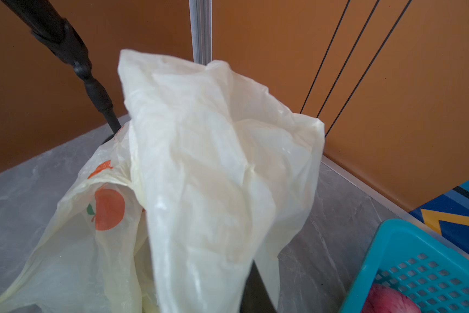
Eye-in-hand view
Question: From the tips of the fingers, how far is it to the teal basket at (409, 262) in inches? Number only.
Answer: 11.0

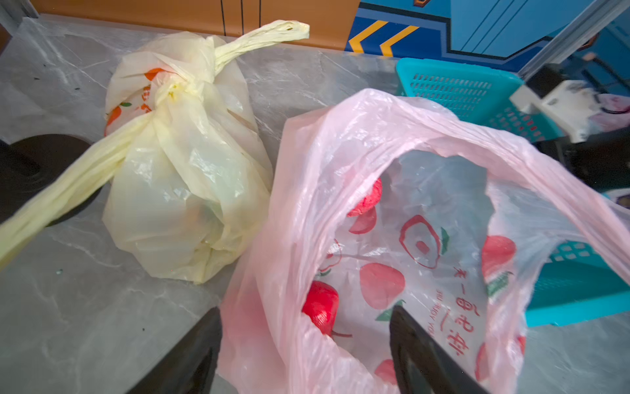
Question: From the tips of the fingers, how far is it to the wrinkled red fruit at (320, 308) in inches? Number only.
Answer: 5.5

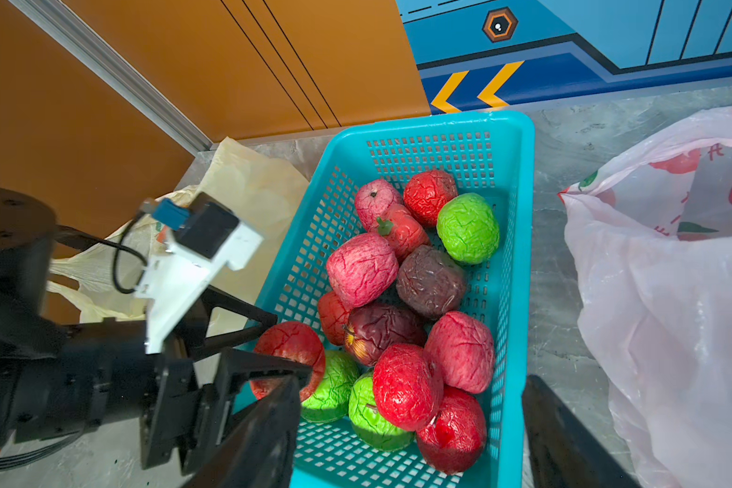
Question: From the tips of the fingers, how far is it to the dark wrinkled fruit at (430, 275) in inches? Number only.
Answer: 9.1

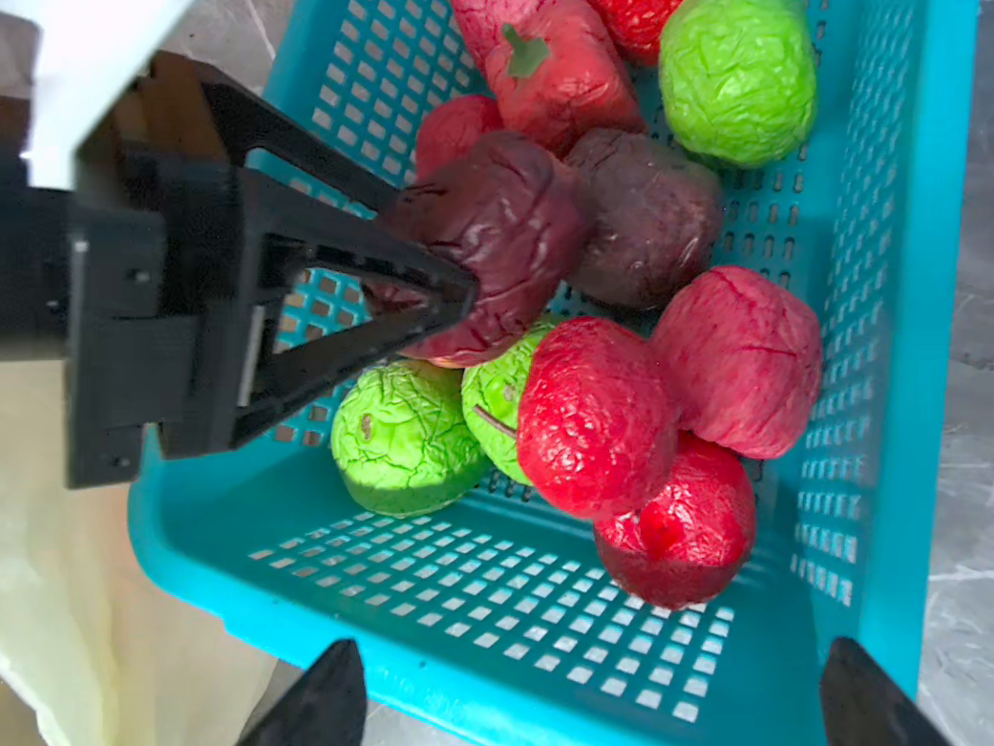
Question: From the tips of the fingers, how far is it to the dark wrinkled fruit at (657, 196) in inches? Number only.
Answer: 7.2

